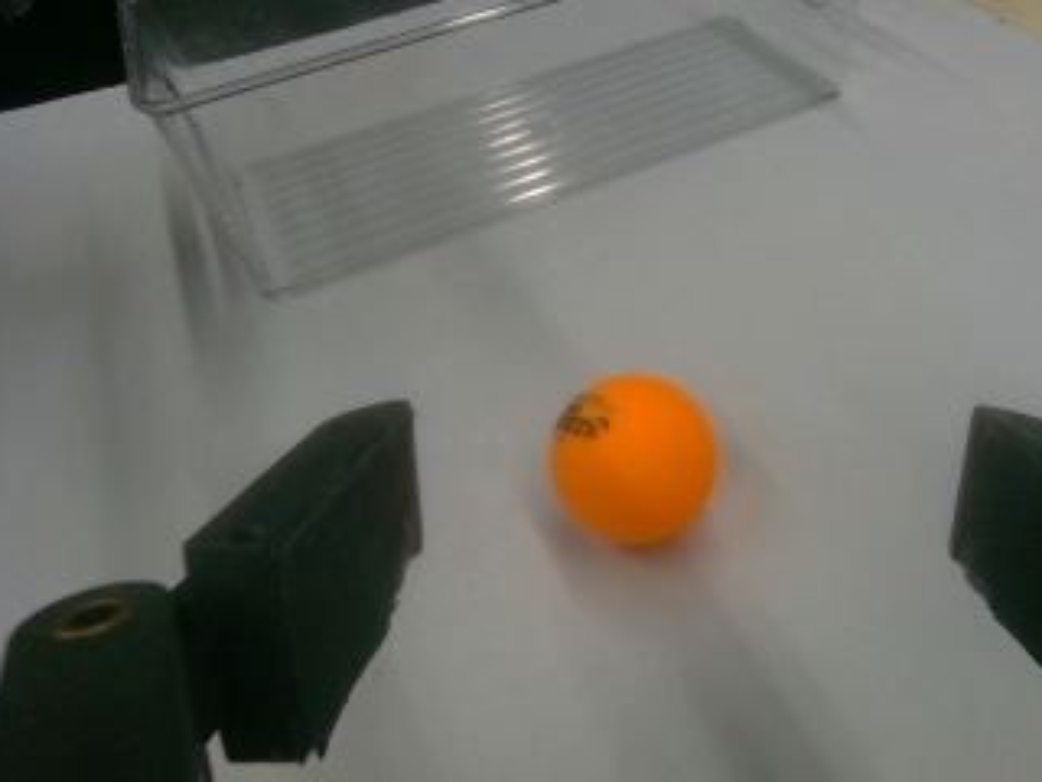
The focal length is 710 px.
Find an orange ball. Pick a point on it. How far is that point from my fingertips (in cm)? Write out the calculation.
Where the fingertips would meet: at (676, 432), depth ~ 11.2 cm
Orange ball: at (633, 448), depth ~ 15.4 cm
Ahead = object depth - fingertip depth = 15.4 - 11.2 = 4.2 cm
Right of the fingertips ~ -0.6 cm
Down from the fingertips ~ 0.6 cm
Total distance = sqrt(ahead**2 + right**2 + down**2) = sqrt(4.2**2 + (-0.6)**2 + 0.6**2) = 4.3 cm
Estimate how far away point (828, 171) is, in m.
0.274
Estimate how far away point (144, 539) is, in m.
0.191
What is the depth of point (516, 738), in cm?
15.4
